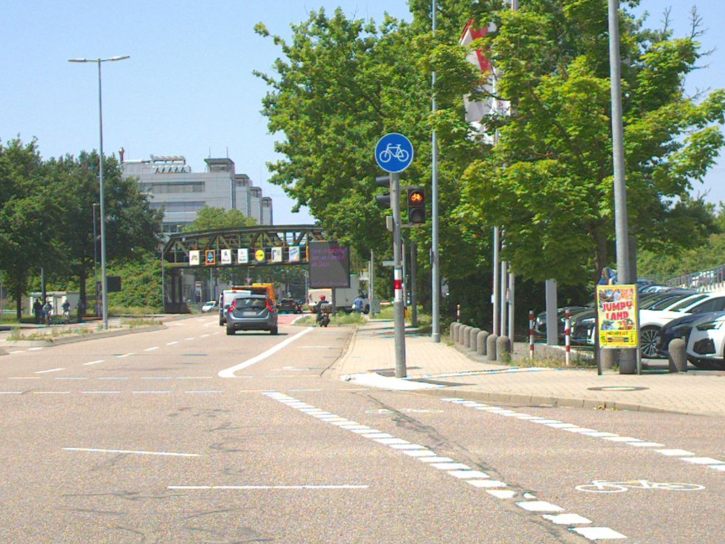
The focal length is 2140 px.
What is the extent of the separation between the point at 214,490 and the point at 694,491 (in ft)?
10.8

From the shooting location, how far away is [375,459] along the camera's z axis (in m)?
17.2

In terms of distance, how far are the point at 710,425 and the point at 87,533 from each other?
10.4 metres

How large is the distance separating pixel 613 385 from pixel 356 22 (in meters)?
39.5

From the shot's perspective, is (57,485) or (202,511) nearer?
(202,511)

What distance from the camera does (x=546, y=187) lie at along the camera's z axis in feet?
107

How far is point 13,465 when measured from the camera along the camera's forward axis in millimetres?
16879

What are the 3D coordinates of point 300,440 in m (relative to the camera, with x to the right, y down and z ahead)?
(-0.56, 1.52, 19.52)

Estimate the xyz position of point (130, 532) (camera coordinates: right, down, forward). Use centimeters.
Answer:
(-135, 151, 1243)

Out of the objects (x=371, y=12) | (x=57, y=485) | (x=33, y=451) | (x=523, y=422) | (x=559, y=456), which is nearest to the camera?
(x=57, y=485)

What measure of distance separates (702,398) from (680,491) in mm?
10463

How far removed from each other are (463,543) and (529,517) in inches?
53.4

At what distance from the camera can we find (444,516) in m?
13.1

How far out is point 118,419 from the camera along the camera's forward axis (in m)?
23.0

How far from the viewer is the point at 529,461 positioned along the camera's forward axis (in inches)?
671

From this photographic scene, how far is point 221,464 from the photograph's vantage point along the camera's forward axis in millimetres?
16773

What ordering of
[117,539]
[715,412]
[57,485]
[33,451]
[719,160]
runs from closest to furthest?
[117,539] → [57,485] → [33,451] → [715,412] → [719,160]

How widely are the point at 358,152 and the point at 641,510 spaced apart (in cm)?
5156

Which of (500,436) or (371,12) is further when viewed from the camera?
(371,12)

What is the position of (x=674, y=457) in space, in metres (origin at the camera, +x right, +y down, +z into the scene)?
(2.52, 1.49, 17.27)

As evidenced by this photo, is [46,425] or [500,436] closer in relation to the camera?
[500,436]

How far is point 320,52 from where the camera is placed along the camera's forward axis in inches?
2612

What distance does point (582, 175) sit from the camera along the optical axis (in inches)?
1286
